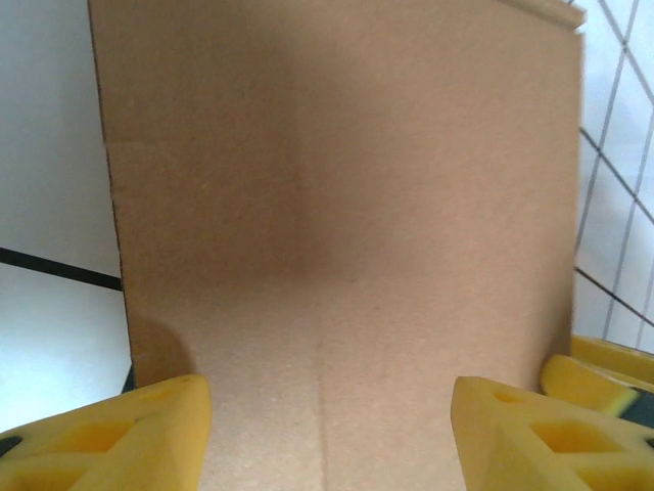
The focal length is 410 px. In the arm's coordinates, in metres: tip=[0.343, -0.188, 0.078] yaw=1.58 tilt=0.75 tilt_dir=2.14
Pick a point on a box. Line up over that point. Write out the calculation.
Box: at (337, 205)
Spot straight below the gripper: (263, 356)
Error right in the picture ~ 0.025 m
Error up in the picture ~ 0.045 m
Picture right, in the arm's axes = (cos(yaw), sin(yaw)) = (cos(1.58), sin(1.58)) = (-0.009, 1.000)
Picture up, in the arm's axes = (-sin(yaw), cos(yaw)) = (-1.000, -0.009)
Move = error right * picture right + error up * picture up = 0.025 * (-0.009, 1.000) + 0.045 * (-1.000, -0.009) = (-0.045, 0.025) m
New position = tip + move = (0.343, -0.188) + (-0.045, 0.025) = (0.298, -0.163) m
Length of the move = sqrt((-0.045)**2 + 0.025**2) = 0.051 m
Lined up before the move (within 0.02 m)? 0.051 >= 0.02, so no
